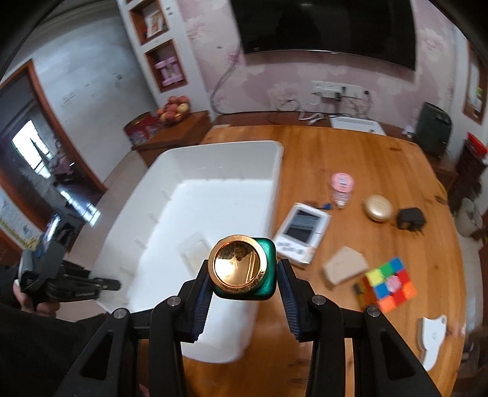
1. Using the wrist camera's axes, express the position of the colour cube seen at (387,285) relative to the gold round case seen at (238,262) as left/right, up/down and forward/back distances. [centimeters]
right 16.5, down 5.6 and forward 6.5
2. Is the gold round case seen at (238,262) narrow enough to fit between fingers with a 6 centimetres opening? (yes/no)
Yes.
